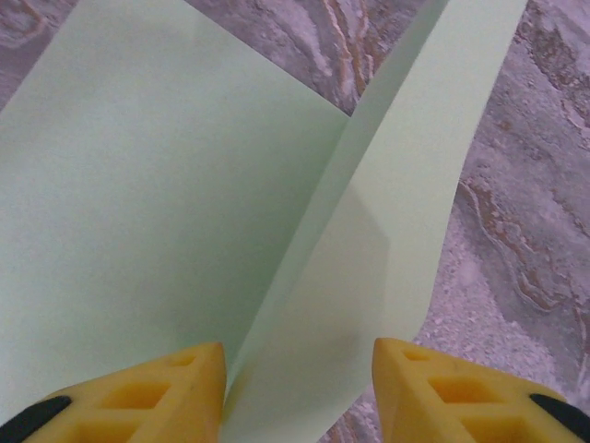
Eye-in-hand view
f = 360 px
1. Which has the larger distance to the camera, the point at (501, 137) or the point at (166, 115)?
The point at (501, 137) is the farther one.
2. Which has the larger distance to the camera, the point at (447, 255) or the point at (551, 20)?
The point at (551, 20) is the farther one.
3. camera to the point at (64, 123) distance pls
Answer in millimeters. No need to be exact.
Around 109 mm.
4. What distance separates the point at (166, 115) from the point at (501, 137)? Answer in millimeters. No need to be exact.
Around 154 mm, point to point.
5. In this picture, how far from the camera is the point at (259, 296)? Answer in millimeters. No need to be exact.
131 mm from the camera.
